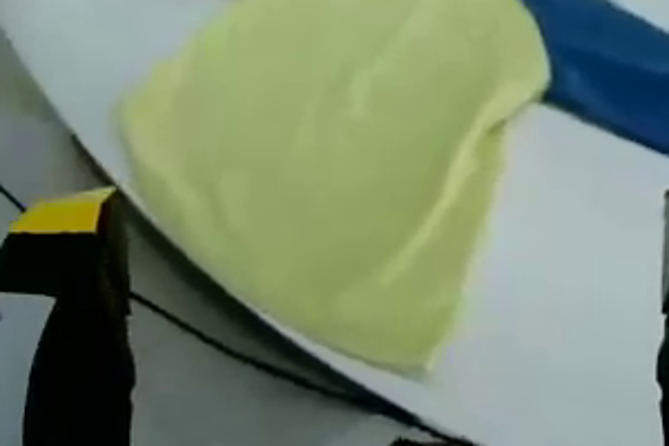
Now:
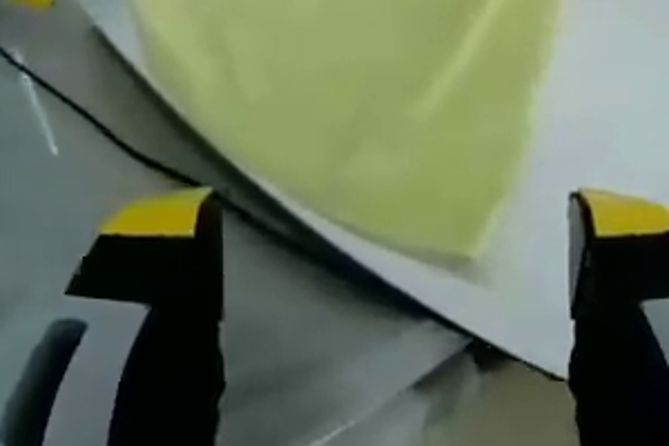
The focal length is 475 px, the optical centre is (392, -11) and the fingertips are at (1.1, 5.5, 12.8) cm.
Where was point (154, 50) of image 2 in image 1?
[143, 175]
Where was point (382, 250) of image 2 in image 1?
[351, 361]
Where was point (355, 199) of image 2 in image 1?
[329, 324]
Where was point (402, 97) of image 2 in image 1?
[372, 256]
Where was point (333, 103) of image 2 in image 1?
[313, 252]
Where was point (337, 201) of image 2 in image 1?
[315, 325]
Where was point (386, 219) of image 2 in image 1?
[354, 339]
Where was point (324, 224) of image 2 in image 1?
[300, 337]
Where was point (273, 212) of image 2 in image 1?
[252, 330]
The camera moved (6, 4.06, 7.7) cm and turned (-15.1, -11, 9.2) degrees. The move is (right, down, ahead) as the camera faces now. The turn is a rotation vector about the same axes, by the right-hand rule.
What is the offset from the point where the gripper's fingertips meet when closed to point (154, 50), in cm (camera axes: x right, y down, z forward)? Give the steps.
In image 1: (143, 175)
Lens distortion: too large to triangulate
Estimated depth ≈ 32.0 cm
Right of the camera ≈ -17.7 cm
Down from the camera ≈ 4.5 cm
From the fingertips = (right, down, depth) − fingertips = (-17.7, 4.5, 32.0) − (1.1, 5.5, 12.8) = (-18.8, -1.0, 19.2) cm
Would closing now pinch that exact spot? no
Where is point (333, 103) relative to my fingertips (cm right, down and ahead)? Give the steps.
In image 1: (313, 252)
Lens distortion: noticeable, but triangulation still works here
Without the rotation = (313, 252) rotated by (15.1, 11, -9.2) degrees = (437, 107)
Disparity in x = 437 − 333 = 104 px
Pixels from centre = 437 − 392 = 45 px
Depth = (focal length × move right − pixels from centre × move ahead) / disparity = (475 × 6 − 45 × 7.7) / 104 = (2850 − 346.5) / 104 = 2503.5 / 104 = 24.1 cm
Right of the camera ≈ -3.1 cm
Down from the camera ≈ 5.9 cm
From the fingertips = (right, down, depth) − fingertips = (-3.1, 5.9, 24.1) − (1.1, 5.5, 12.8) = (-4.2, 0.4, 11.3) cm
Would closing now pinch that exact spot? no
